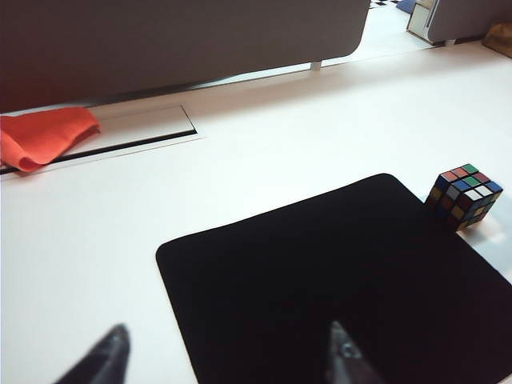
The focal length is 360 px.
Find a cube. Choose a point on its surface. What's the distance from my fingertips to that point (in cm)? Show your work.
Where the fingertips would meet: pixel (227, 338), depth ≈ 9.5 cm
Cube: pixel (462, 195), depth ≈ 45.3 cm
Forward = object depth - fingertip depth = 45.3 - 9.5 = 35.8 cm
Right of the fingertips ≈ 25.7 cm
Down from the fingertips ≈ -3.5 cm
Distance = √(forward² + right² + down²) = √(35.8² + 25.7² + (-3.5)²) = 44.2 cm
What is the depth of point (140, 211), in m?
0.48
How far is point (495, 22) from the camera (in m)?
0.93
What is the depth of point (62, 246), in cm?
42.9
